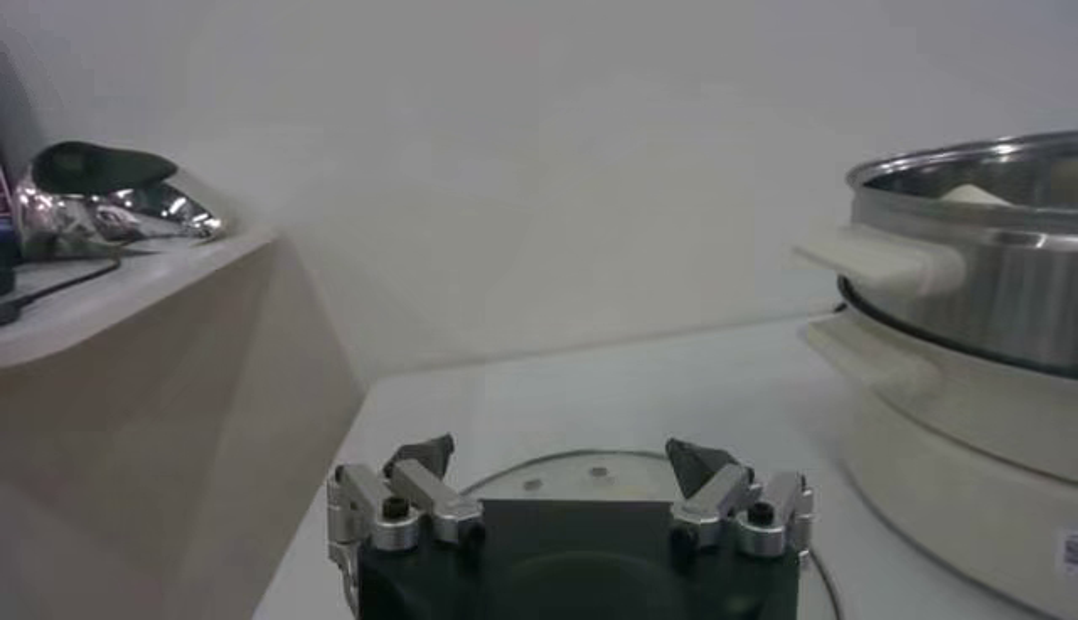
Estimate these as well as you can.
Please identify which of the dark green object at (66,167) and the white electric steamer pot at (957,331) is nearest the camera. The white electric steamer pot
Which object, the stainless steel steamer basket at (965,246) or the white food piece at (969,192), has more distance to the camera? The white food piece
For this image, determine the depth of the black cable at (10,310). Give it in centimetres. 34.8 centimeters
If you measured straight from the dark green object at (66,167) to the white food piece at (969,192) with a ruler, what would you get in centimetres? 77.3 centimeters
